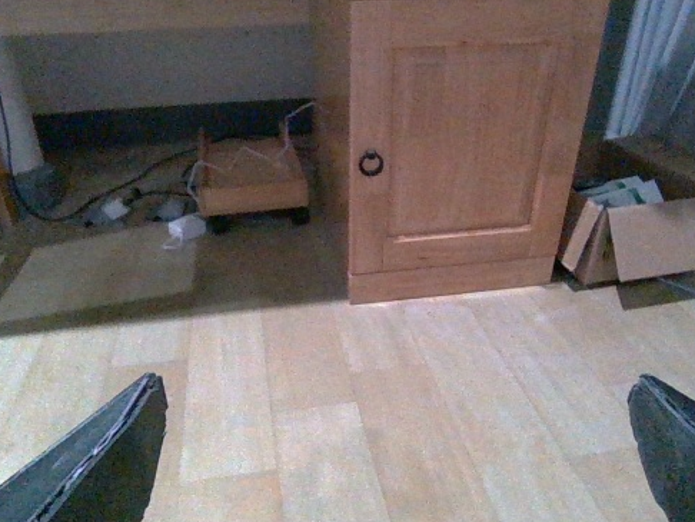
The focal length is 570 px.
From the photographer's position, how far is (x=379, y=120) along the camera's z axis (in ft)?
3.02

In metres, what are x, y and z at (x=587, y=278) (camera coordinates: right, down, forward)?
(0.456, 0.033, 1.083)

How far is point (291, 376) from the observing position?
90.5cm

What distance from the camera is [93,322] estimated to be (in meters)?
1.04

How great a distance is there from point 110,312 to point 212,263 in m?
0.23

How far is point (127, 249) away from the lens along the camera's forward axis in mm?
1268

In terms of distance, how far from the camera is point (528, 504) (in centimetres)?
70.0

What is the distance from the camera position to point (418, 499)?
710 millimetres

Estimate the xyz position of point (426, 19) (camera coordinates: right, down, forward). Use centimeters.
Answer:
(11.8, -36.1, 85.3)

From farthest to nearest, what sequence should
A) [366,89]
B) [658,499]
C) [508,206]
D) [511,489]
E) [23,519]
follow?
1. [508,206]
2. [366,89]
3. [511,489]
4. [658,499]
5. [23,519]

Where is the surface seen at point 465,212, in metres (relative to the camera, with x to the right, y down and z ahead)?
(0.213, -0.088, 1.032)

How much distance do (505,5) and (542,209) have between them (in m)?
0.37

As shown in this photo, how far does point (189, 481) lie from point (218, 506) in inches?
2.33

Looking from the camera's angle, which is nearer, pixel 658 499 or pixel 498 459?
pixel 658 499

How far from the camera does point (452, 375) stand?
902 mm

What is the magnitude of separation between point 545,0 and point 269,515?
0.83 meters

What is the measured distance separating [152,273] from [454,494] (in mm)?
759

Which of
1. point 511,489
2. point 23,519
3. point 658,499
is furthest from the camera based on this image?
point 511,489

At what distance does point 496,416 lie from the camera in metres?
0.82

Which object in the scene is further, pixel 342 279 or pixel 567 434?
pixel 342 279

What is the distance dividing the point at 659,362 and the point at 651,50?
67.7 cm

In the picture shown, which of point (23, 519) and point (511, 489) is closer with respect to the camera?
point (23, 519)

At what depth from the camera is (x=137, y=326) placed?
3.354 feet
